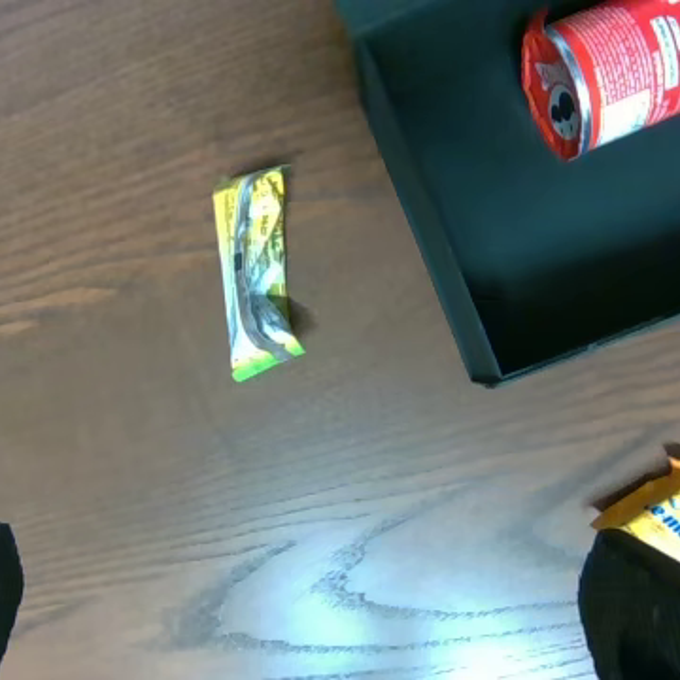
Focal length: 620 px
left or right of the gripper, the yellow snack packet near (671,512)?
Right for the yellow snack packet near (671,512).
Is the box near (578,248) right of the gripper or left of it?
My answer: right.
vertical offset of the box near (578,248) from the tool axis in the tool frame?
The up/down move of the end effector in its own frame that lines it up with the box near (578,248) is 3.4 cm down.
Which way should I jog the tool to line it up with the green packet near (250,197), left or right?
For the green packet near (250,197), it's left.
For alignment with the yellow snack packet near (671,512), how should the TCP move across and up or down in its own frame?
It's 19.4 cm right and 14.5 cm down in the gripper's frame.
